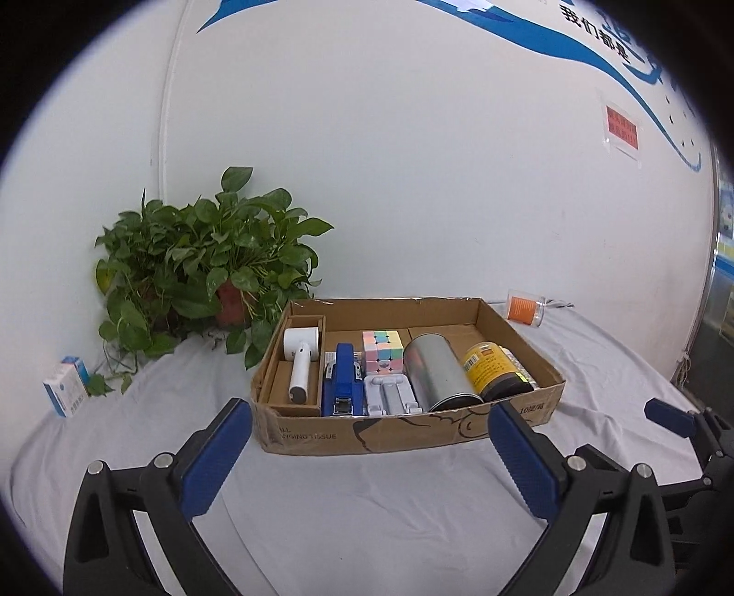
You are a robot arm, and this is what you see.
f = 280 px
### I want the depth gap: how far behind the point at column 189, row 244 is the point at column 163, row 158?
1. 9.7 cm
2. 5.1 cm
1

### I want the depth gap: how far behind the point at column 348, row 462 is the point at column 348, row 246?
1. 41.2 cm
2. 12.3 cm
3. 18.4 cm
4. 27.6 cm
1

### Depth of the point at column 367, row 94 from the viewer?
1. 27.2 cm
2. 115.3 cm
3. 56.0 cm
3

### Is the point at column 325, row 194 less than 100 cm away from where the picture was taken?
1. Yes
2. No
1

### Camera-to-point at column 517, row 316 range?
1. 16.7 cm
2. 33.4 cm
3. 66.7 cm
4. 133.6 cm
3

